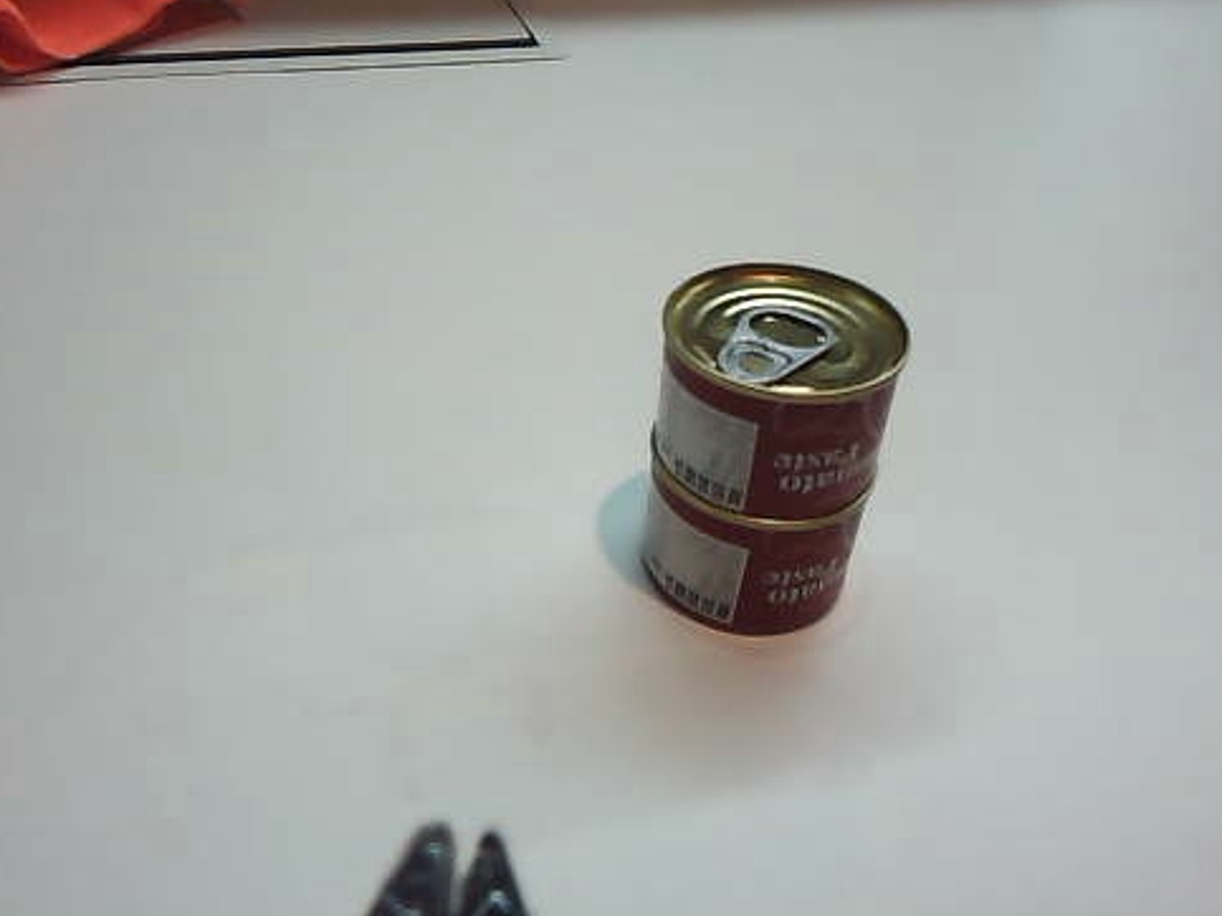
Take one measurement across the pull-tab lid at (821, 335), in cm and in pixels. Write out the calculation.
Actual span ≈ 5.3 cm
Edge pixels: (663, 320), (907, 344)
Span in pixels = √((907 - 663)² + (344 - 320)²) = 245 px
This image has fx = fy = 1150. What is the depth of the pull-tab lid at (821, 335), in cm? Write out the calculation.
Distance from the camera = focal length · actual span / span in pixels = 1150 · 5.3 / 245 = 24.9 cm
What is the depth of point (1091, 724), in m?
0.263
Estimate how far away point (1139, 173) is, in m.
0.505
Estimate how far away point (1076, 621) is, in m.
0.289
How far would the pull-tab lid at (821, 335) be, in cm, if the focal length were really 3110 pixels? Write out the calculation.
Distance from the camera = focal length · actual span / span in pixels = 3110 · 5.3 / 245 = 67.3 cm
